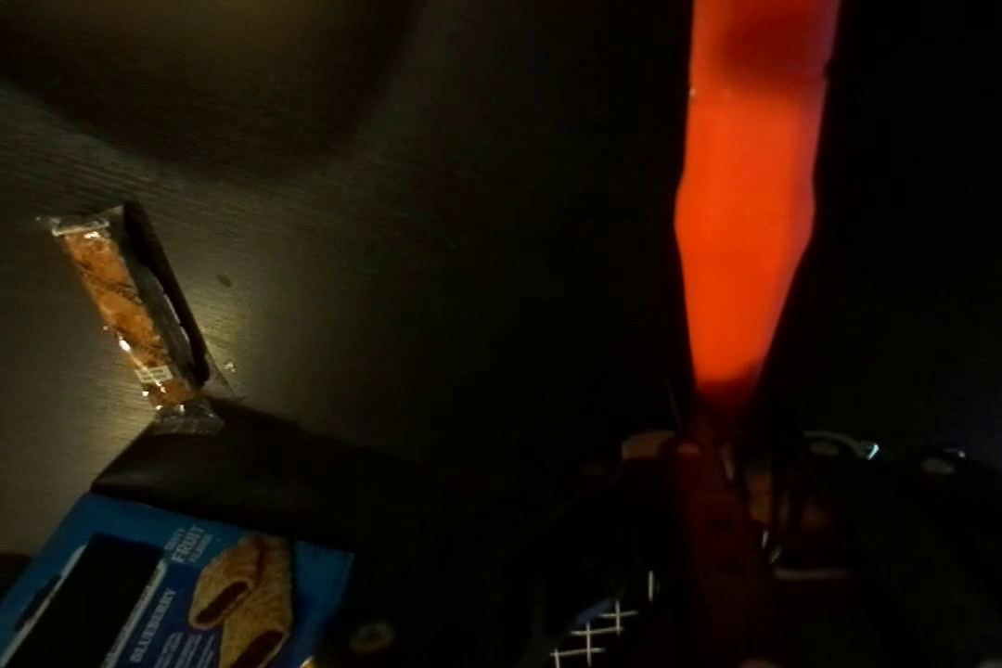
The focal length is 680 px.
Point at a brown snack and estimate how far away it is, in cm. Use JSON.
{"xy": [228, 578], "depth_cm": 49.9}
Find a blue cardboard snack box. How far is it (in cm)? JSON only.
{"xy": [154, 587], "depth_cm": 47.4}
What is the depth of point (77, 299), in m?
0.432
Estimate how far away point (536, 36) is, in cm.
37.6
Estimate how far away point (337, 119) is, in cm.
38.9
